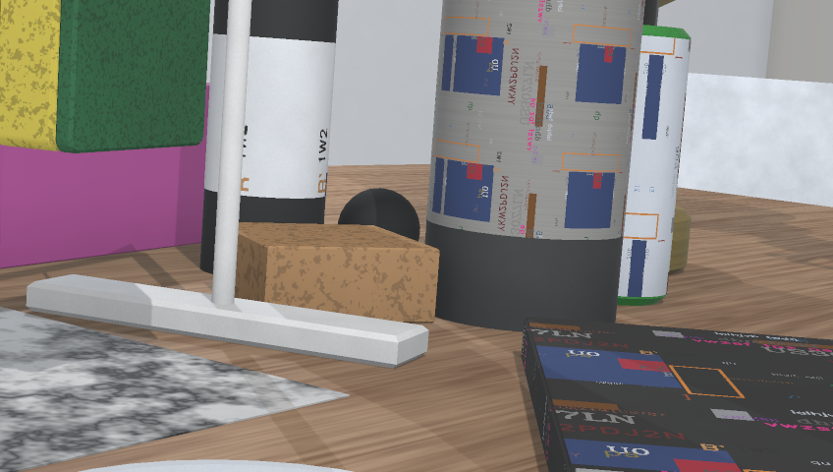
How far is the box at (x=338, y=269) from me, looking through this camera in centimeters? Just the number.
59.6
the camera and pixel (x=184, y=22) more than 73 cm apart? Answer yes or no.
No.
For this image, determine the depth of pixel (x=177, y=155). Answer in centimeters. Just the number.
77.9
